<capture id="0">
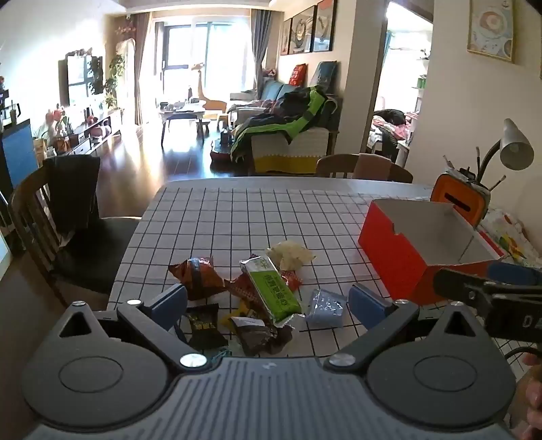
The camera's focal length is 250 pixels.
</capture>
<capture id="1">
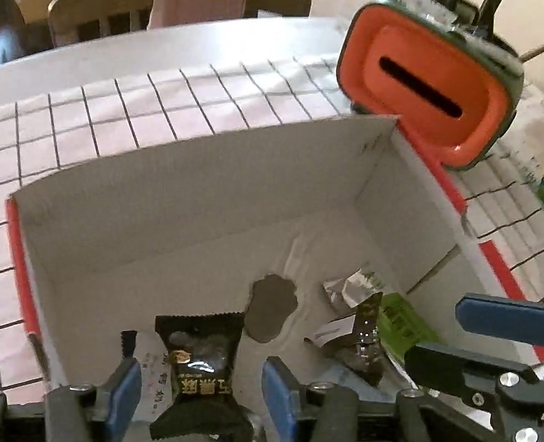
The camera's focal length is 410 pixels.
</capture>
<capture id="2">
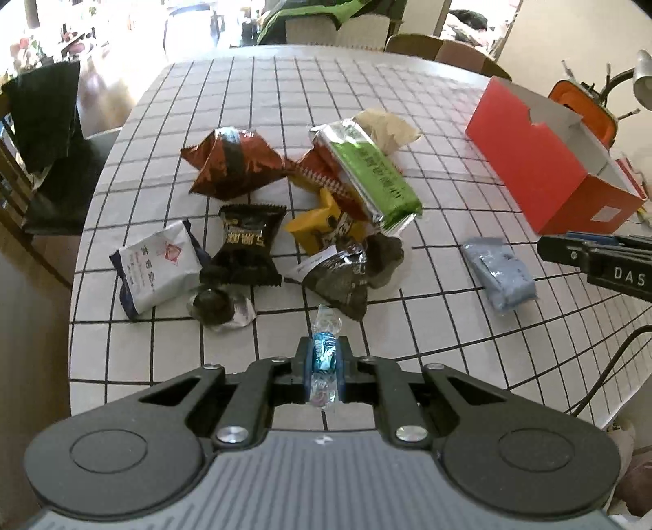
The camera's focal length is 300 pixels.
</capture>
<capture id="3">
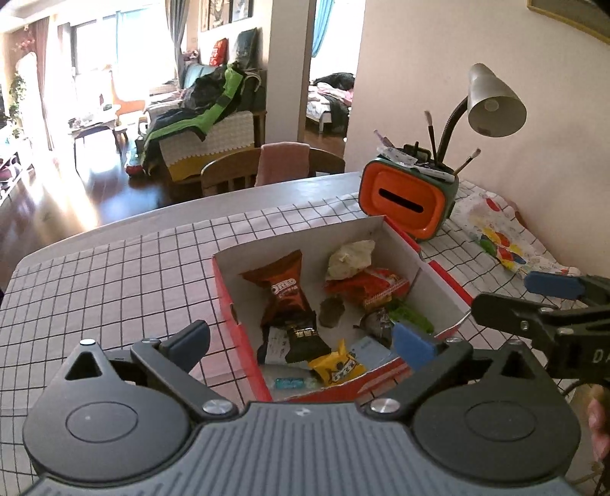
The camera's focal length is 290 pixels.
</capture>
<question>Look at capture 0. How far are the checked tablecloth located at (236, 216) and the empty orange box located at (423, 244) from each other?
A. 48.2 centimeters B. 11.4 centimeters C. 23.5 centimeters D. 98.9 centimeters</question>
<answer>A.</answer>
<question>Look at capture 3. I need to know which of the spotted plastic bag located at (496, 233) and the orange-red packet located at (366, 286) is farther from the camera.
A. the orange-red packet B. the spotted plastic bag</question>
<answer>B.</answer>
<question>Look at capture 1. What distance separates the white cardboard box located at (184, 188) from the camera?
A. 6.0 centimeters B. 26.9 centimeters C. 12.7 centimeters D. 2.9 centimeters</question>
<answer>B.</answer>
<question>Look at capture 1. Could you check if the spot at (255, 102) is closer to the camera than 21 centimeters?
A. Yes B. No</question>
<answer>B.</answer>
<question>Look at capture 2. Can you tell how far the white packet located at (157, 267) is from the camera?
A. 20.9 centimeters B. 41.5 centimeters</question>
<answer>A.</answer>
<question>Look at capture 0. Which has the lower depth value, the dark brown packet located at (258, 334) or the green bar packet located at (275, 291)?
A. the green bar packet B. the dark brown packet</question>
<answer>B.</answer>
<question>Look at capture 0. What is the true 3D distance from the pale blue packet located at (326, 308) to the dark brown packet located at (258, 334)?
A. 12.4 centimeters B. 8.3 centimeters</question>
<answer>A.</answer>
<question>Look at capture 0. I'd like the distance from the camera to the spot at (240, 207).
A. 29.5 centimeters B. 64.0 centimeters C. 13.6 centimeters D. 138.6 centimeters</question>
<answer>B.</answer>
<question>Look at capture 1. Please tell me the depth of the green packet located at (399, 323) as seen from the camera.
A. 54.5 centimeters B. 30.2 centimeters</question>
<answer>B.</answer>
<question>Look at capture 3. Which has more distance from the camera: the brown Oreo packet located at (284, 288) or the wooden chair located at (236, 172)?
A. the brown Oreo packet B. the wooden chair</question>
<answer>B.</answer>
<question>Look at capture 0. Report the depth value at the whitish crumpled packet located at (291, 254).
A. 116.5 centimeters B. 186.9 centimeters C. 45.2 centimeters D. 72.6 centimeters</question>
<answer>C.</answer>
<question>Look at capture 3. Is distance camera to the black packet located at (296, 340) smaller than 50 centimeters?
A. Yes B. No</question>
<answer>A.</answer>
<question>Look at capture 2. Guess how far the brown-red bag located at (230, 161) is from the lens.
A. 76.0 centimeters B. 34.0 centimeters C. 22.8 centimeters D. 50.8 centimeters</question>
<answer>C.</answer>
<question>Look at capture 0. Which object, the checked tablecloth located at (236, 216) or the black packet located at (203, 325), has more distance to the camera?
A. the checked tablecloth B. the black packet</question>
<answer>A.</answer>
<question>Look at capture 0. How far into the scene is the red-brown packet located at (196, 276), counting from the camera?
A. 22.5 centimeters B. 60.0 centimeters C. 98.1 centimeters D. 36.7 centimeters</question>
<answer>D.</answer>
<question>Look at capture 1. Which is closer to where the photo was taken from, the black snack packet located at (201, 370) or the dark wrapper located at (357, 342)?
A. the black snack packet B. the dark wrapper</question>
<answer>A.</answer>
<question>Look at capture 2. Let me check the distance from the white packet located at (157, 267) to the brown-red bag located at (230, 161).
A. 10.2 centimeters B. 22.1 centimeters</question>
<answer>A.</answer>
